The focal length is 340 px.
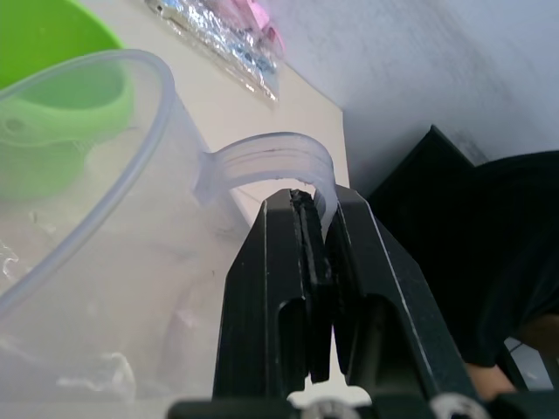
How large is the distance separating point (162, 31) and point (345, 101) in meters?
0.411

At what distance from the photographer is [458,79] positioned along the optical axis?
27.08 inches

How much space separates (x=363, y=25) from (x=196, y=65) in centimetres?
35.1

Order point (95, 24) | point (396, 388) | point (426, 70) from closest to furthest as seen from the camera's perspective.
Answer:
point (396, 388) → point (95, 24) → point (426, 70)

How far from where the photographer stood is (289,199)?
0.076 m

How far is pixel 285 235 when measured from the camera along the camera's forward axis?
65 millimetres

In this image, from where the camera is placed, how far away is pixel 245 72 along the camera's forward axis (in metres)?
0.495

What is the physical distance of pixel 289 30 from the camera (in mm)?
609

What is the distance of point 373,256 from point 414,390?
2.4cm

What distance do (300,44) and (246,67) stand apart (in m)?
0.186

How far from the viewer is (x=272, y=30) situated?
0.584 metres

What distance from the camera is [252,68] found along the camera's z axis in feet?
1.659

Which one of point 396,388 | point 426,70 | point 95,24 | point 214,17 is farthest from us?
point 426,70

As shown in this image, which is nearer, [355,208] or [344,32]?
[355,208]

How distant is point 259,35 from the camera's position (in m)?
0.565

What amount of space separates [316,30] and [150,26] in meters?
0.318

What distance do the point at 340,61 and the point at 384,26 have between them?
0.097m

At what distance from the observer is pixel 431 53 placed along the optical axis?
0.651m

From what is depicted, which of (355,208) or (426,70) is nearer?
(355,208)

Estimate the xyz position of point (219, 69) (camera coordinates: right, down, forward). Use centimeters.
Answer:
(-8.2, -18.7, 46.5)

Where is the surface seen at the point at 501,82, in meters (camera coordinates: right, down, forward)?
(0.454, -0.253, 0.692)

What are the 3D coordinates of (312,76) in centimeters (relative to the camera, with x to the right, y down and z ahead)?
(6.4, -25.7, 67.5)

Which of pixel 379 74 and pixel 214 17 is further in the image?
pixel 379 74
